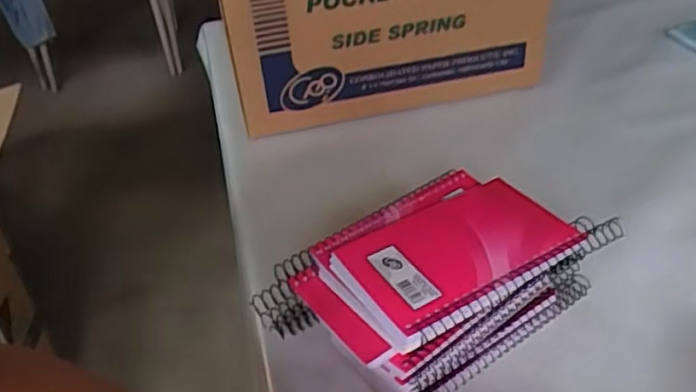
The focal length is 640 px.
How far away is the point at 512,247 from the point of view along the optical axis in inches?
15.23

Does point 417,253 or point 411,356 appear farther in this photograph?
point 417,253

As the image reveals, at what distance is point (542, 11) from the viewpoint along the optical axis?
2.092 ft

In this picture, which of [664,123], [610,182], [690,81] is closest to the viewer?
[610,182]

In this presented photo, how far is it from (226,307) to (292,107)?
43.62 inches

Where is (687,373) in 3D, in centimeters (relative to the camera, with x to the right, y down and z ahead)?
(20.7, 10.9, 39.2)

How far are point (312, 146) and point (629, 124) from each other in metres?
0.307

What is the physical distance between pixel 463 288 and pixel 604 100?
37.6 cm

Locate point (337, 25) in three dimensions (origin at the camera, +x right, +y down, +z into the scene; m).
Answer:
(-0.010, -0.158, 0.597)

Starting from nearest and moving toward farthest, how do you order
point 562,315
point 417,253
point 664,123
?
point 417,253
point 562,315
point 664,123

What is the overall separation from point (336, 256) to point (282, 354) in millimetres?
80

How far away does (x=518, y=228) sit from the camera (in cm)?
40.1

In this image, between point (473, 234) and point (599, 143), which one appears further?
point (599, 143)

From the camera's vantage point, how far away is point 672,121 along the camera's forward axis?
2.024 ft

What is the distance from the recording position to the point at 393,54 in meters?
0.629

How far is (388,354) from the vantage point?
351 millimetres

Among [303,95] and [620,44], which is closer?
[303,95]

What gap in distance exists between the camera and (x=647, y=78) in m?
0.692

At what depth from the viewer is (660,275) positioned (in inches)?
17.73

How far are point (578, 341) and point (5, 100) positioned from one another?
36.63 inches

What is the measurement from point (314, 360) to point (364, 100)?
312 millimetres

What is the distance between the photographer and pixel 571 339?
418 mm

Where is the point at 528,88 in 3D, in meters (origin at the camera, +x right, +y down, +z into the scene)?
(0.194, -0.116, 0.691)
